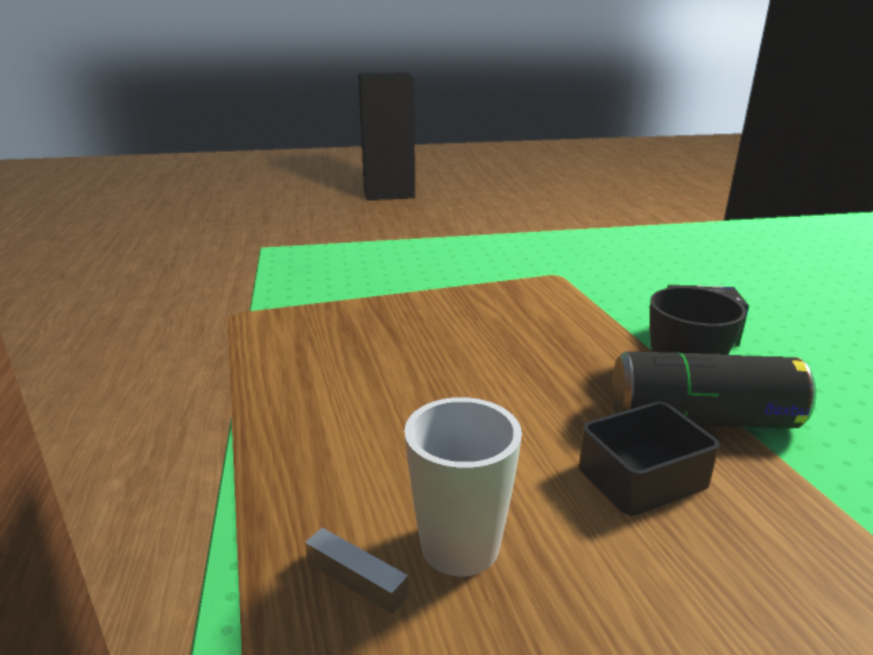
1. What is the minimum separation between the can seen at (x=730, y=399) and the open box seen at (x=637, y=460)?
Approx. 0.4 cm
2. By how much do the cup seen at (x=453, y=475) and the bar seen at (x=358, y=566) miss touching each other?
Approx. 2.2 cm
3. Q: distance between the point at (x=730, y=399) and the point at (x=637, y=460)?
Approx. 8.1 cm
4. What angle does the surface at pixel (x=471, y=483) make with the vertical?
Approx. 4 deg
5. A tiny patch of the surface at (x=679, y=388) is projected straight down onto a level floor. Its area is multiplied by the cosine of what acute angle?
Approx. 58 deg
